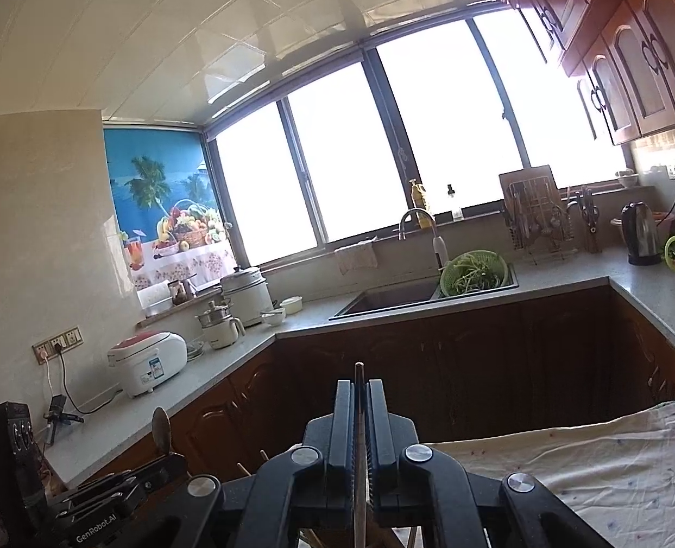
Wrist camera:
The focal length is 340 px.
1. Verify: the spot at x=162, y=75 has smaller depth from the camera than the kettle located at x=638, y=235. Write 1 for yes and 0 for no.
0
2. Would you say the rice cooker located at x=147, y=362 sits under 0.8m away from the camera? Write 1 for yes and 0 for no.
0
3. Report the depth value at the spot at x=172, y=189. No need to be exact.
197cm
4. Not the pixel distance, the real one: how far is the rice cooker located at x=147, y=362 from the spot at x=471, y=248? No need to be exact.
156cm
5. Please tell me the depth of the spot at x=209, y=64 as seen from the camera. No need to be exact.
151cm
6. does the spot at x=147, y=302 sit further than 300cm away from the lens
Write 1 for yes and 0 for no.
0
